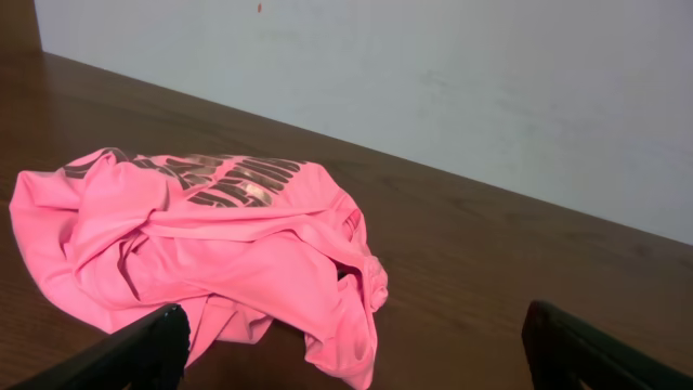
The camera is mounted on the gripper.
(1) I'd like to know which is nearer the camera: pixel (267, 196) or pixel (668, 167).
Solution: pixel (267, 196)
(2) Could you work out the distance between pixel (314, 251) and pixel (668, 167), in m? Number only.
Solution: 0.652
(3) How far back from the lens is pixel (314, 251), in m? Number only.
Solution: 0.295
(4) What's the z-distance of pixel (539, 197) from the camera, in m? Number only.
Solution: 0.641
(5) How far are pixel (539, 197) and pixel (42, 24) from each other, in m? Number only.
Solution: 0.895
(6) From this vantage point, how far off is pixel (42, 24), in m? Number only.
Solution: 0.566
(7) I need to know which is nearer the camera, pixel (274, 178) or pixel (408, 165).
Solution: pixel (274, 178)
